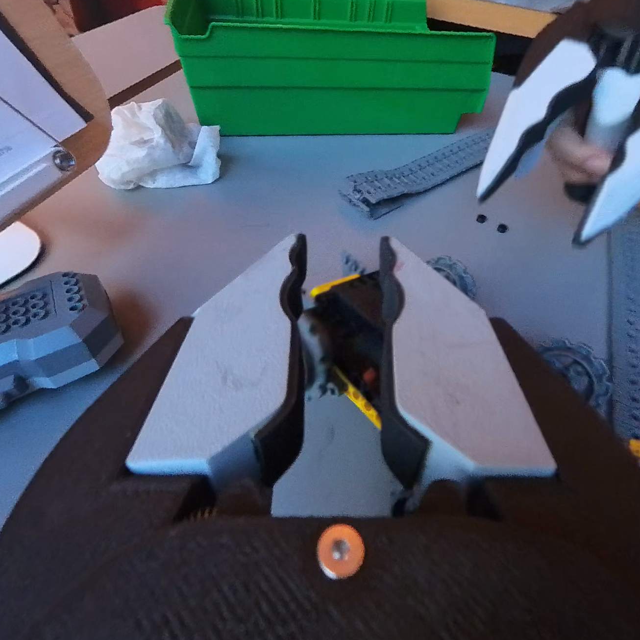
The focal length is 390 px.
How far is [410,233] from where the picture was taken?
0.308 meters

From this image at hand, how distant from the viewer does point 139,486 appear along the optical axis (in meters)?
0.066

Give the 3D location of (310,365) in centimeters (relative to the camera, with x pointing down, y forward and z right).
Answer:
(1.7, 17.0, -0.3)

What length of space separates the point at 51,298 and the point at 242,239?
12.7cm

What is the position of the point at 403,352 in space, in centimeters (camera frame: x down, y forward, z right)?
(0.6, 8.5, 1.8)

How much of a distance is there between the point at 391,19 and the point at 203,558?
0.591m

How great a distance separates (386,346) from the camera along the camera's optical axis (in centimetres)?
8.7

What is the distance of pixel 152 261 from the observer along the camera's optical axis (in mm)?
281

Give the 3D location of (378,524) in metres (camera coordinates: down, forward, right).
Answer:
(0.027, 0.056, 0.008)

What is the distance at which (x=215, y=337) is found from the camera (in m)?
0.091

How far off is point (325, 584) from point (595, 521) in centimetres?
3.9

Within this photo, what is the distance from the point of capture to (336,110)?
0.366 meters

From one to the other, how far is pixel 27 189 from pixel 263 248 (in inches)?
5.48

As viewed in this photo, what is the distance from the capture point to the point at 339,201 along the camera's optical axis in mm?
329

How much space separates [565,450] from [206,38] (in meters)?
0.365

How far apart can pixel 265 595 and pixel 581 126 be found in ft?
0.921

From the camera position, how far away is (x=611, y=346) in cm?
24.7

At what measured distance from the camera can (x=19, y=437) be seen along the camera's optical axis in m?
0.210
